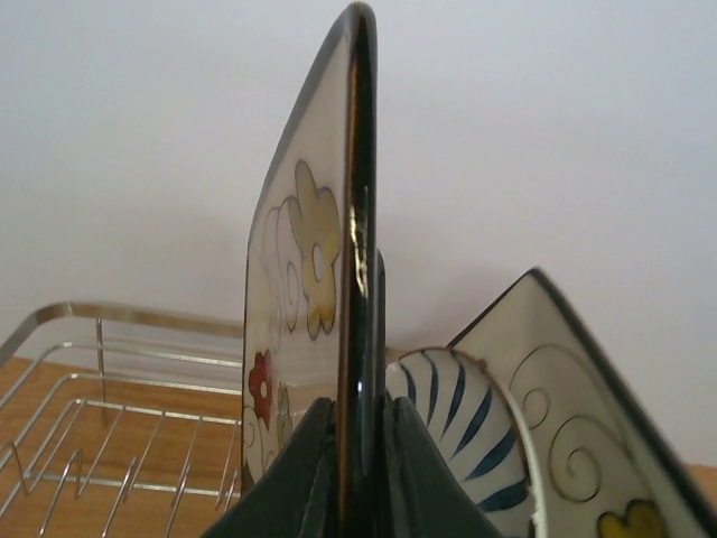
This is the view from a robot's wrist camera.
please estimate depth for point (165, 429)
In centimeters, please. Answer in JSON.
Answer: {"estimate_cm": 36.6}
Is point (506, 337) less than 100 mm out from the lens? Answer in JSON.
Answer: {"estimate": false}
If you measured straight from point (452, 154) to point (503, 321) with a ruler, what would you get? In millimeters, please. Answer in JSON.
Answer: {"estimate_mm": 109}
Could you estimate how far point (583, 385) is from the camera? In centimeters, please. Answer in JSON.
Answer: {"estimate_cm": 19.9}
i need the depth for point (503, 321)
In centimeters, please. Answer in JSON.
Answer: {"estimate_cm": 26.9}
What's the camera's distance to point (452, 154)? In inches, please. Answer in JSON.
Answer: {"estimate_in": 10.9}
